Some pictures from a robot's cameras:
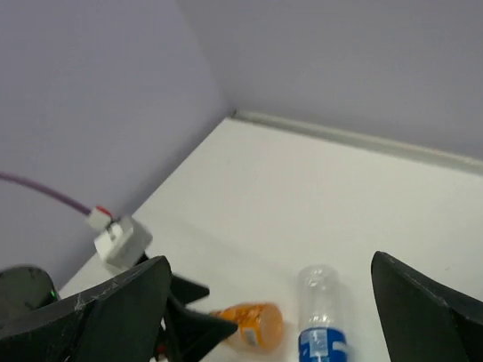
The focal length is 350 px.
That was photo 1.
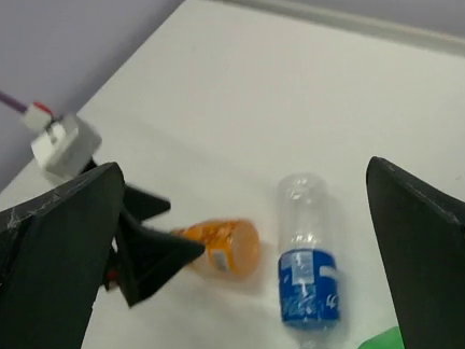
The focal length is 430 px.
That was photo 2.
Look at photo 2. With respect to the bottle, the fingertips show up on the left side of the frame.
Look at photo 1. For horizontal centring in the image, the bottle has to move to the left.
